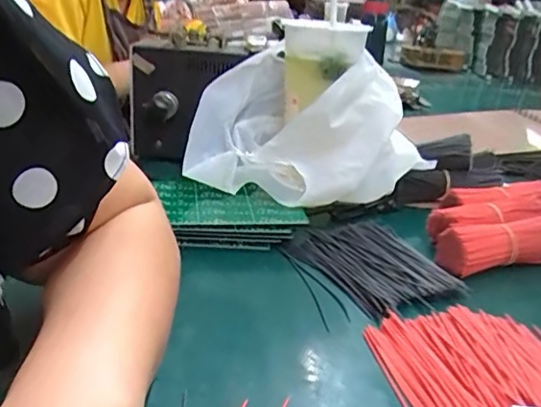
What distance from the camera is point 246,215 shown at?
474mm

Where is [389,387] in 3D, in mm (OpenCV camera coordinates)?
(70, 107, 318)

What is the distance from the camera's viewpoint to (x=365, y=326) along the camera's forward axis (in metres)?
0.372

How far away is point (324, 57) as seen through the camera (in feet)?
1.628

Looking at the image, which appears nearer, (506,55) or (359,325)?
(359,325)

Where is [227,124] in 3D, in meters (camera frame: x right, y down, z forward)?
(-0.042, -0.078, 0.537)

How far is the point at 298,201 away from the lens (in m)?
0.488

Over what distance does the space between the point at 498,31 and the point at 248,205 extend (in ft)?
3.195

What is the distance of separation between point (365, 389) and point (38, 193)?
0.682 ft

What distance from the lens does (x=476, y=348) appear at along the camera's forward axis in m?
0.340

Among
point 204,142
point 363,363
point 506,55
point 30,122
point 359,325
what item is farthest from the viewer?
point 506,55

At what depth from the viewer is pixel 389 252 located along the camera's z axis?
45.4cm

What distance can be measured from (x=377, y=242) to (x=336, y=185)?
0.061 meters

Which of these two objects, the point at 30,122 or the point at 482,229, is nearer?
the point at 30,122

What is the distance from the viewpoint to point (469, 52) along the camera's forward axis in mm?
1395

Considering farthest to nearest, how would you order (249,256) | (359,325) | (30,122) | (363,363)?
1. (249,256)
2. (359,325)
3. (363,363)
4. (30,122)

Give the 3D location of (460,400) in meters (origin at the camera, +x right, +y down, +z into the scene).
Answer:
(0.107, 0.110, 0.305)

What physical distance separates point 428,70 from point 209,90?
1060 mm

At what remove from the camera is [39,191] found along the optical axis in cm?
25.6

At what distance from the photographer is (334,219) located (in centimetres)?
52.6

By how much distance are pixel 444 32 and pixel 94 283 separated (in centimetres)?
153.3

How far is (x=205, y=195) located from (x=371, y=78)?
18.9cm
